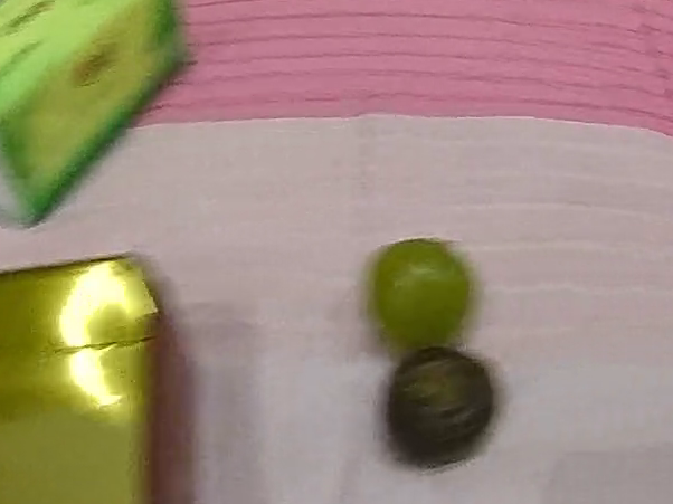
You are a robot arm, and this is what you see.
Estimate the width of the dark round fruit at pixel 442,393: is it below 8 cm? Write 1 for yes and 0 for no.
1
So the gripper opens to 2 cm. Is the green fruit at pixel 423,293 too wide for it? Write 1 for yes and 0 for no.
1
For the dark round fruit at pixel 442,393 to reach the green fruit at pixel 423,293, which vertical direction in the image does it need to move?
up
